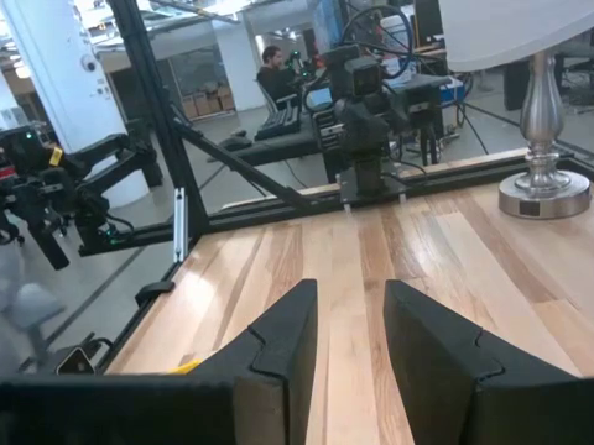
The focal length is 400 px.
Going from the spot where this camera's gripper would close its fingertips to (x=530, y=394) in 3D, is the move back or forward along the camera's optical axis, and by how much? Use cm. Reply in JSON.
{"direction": "back", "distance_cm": 6.3}

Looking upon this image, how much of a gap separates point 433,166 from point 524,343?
0.547 m

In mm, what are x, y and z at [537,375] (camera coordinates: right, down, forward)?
(36, 23, 58)

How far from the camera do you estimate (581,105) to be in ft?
12.978

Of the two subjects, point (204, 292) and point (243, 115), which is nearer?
point (204, 292)

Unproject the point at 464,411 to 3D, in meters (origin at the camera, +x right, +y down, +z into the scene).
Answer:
(0.026, 0.029, 0.061)

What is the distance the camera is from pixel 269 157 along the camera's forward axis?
4.024 feet

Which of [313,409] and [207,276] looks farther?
[207,276]

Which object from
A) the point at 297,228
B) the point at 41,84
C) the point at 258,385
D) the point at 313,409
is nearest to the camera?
the point at 258,385

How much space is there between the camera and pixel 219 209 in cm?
91.9

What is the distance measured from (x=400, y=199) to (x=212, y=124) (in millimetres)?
4115

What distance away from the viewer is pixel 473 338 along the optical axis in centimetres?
7.0

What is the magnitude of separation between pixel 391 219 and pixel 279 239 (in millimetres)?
204

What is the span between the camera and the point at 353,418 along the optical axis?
34.3 centimetres

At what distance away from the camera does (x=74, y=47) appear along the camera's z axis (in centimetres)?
342.5

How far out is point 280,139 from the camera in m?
1.264

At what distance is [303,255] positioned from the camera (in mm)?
651

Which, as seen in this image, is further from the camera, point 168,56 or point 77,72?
point 168,56

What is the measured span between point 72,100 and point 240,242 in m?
3.456

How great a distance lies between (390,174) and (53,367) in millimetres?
618

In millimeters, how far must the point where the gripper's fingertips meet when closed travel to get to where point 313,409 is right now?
295

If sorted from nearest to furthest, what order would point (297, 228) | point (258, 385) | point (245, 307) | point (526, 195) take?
point (258, 385) < point (245, 307) < point (526, 195) < point (297, 228)

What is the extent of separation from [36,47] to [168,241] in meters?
3.378

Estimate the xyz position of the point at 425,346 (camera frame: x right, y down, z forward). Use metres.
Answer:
(0.025, 0.024, 0.075)

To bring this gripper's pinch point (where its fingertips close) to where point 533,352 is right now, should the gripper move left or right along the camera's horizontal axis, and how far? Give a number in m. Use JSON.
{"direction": "right", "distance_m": 0.204}

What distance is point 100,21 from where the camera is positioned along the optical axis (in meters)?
4.185

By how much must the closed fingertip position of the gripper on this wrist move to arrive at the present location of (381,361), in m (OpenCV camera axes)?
(0.070, 0.120, 0.288)
